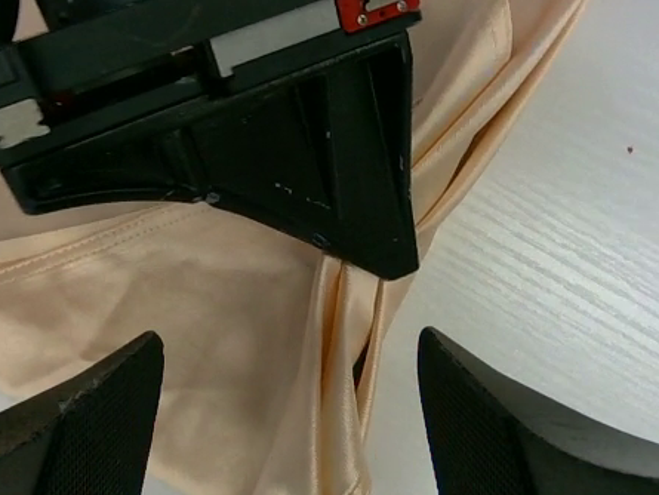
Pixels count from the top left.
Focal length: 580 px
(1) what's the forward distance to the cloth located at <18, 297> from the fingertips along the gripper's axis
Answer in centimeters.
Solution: 6
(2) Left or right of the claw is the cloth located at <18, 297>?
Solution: left
